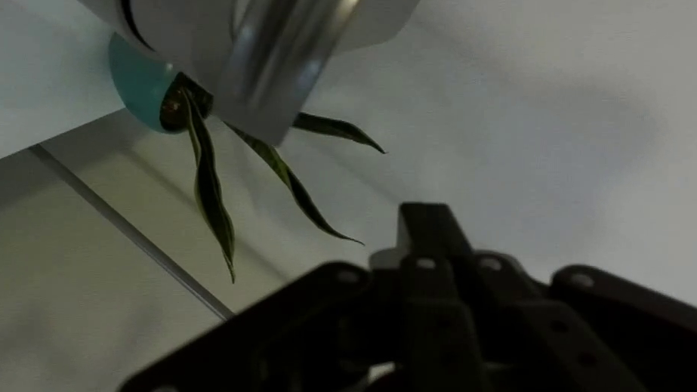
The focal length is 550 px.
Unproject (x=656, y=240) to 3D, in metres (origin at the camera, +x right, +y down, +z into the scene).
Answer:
(0.421, 0.060, 0.776)

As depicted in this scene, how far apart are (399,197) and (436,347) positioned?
0.883 m

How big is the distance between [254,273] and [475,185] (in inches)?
22.52

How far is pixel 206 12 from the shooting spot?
181 millimetres

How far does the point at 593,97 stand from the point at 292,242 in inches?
26.12

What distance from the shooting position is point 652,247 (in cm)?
78.5

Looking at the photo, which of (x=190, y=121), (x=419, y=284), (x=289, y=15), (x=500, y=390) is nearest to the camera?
(x=500, y=390)

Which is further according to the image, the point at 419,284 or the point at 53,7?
the point at 53,7

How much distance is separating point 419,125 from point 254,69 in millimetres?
724

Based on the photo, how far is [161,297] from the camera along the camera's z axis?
3.718ft

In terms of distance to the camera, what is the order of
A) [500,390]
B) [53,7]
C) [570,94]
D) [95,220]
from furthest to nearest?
[95,220] → [570,94] → [53,7] → [500,390]

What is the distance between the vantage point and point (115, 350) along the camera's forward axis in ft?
3.374

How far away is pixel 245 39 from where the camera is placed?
0.583 feet

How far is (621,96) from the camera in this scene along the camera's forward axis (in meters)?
0.712

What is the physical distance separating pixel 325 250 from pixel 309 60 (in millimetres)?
975

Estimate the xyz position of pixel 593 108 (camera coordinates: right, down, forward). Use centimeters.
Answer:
(32.2, -11.6, 73.7)

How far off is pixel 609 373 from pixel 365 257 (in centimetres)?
99.9

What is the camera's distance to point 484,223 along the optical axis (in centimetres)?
91.2

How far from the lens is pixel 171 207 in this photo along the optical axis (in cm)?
127.4

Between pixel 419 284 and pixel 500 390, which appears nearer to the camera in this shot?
pixel 500 390

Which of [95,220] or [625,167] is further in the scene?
[95,220]

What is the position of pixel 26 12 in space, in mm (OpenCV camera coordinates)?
(-307, -175, 513)

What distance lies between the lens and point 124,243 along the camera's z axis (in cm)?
118.0
